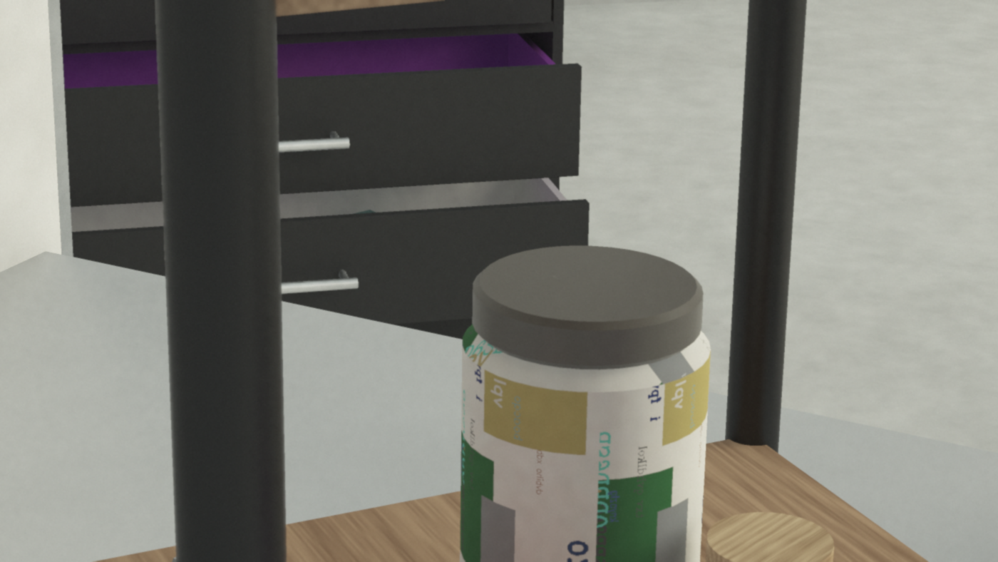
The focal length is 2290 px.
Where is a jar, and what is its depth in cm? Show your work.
Position in the image: (584, 409)
Opposite edges: (461, 403), (707, 405)
Span in the image = sqrt((707 - 461)^2 + (405 - 403)^2) = 246 px
Real span: about 7.4 cm
Distance from the camera = focal length * real span / span in the image = 2290 * 7.4 / 246 = 68.9 cm
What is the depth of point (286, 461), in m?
0.90
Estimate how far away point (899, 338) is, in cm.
272.0
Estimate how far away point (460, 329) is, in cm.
254.3
